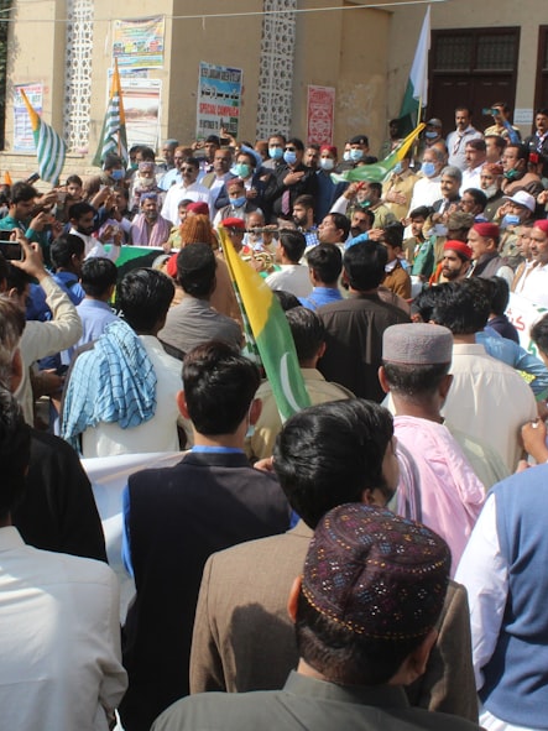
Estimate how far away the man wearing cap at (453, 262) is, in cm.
670.7
